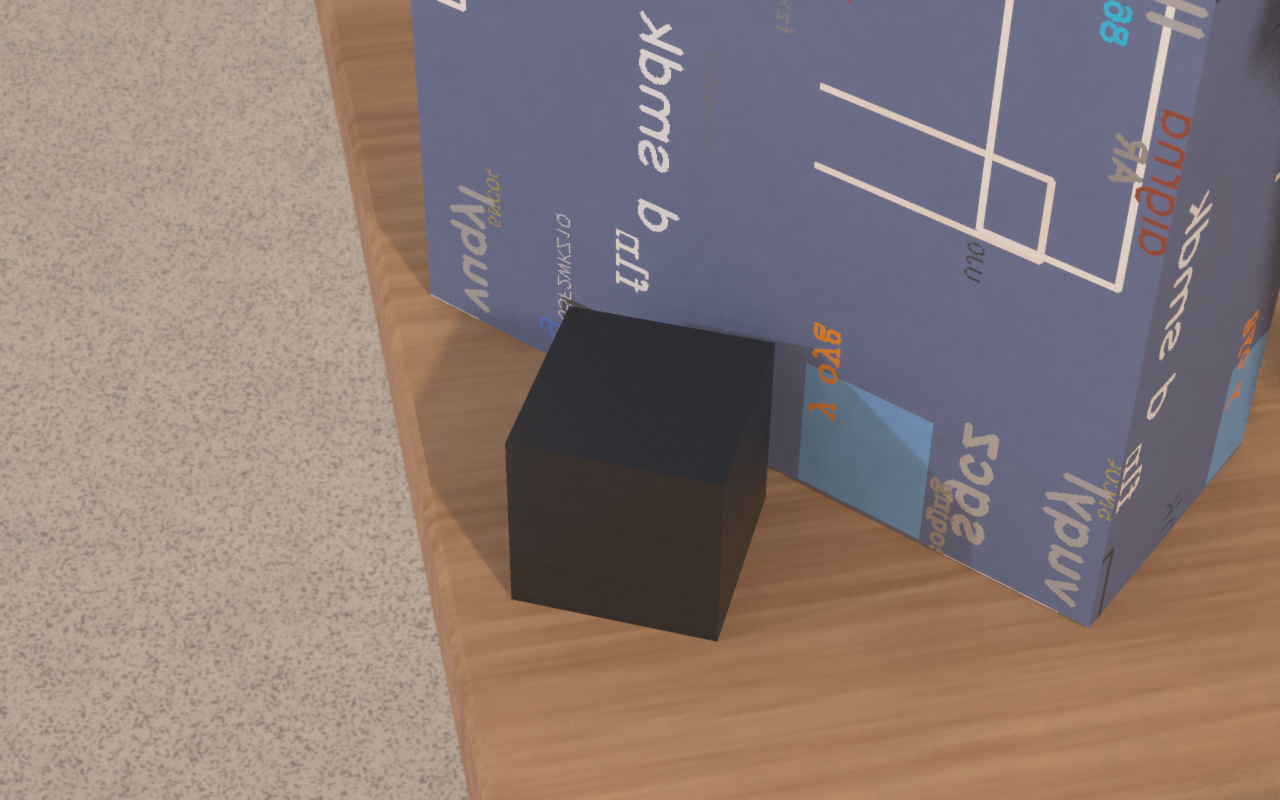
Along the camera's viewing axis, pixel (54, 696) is 158cm out.
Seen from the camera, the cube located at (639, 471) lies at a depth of 39cm.
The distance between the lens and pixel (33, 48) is 219cm.
